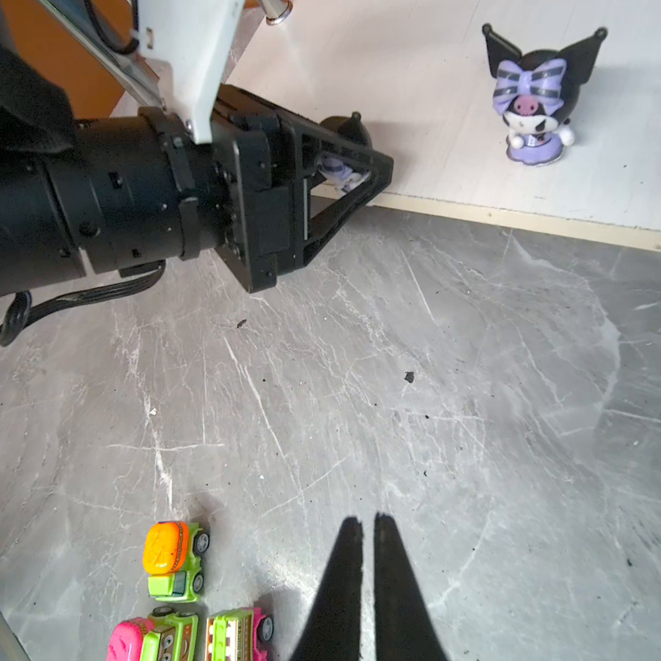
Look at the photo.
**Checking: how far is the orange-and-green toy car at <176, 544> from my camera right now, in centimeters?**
25.8 centimeters

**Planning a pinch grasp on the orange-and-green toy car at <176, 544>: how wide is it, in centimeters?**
3.9 centimeters

